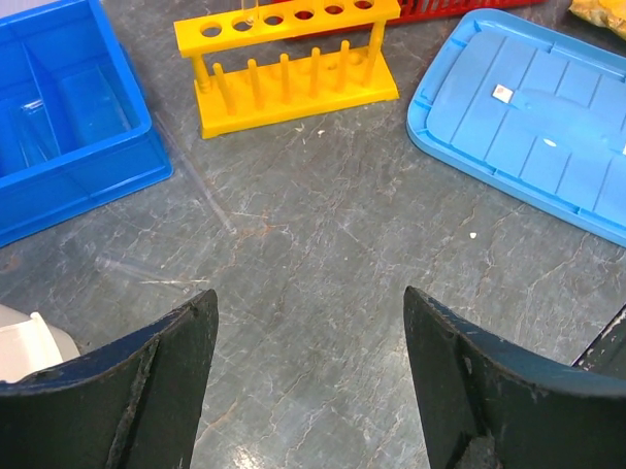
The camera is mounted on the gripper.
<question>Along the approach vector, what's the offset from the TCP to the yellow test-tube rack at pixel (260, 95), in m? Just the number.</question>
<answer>0.333</answer>
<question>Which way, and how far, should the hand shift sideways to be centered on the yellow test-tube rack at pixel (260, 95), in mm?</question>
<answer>left 57</answer>
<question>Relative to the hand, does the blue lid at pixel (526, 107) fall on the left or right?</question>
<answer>right</answer>
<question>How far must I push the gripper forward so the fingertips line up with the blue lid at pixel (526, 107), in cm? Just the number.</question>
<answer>34.9</answer>
